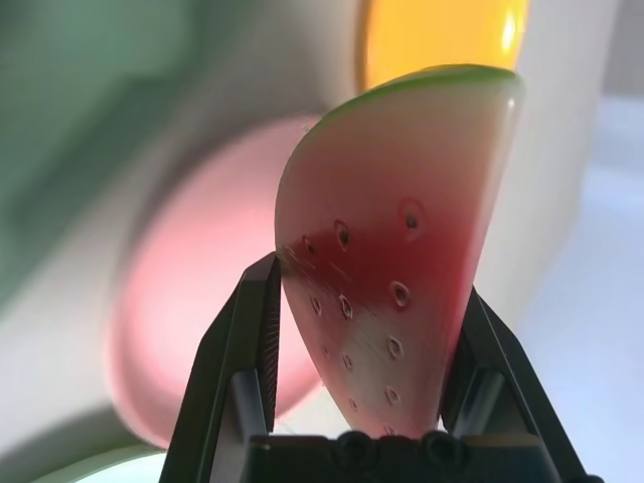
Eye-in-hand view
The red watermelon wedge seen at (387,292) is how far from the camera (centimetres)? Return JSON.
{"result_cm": 9.0}
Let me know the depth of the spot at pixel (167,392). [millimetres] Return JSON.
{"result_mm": 200}
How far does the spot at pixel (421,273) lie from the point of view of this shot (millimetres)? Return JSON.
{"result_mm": 80}
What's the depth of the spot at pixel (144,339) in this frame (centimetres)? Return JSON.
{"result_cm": 18.9}
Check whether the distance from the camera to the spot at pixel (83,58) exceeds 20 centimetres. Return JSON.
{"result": false}
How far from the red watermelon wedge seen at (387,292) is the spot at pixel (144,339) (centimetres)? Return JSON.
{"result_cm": 14.5}
